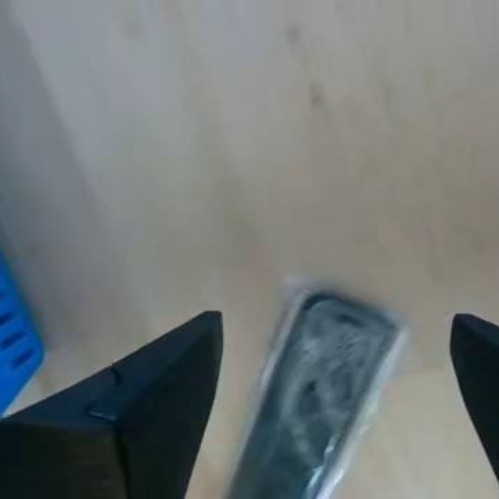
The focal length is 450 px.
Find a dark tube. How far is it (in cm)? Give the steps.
Position in the image: (318, 388)
Opposite edges: (262, 386), (360, 428)
Size in the image = √((360 - 262)² + (428 - 386)²) = 107 px
Physical size ≈ 3.5 cm
Depth = focal length × physical size / size in the image = 450 × 3.5 / 107 = 14.7 cm
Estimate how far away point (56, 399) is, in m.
0.064
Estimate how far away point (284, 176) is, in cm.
12.7
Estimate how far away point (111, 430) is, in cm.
5.6
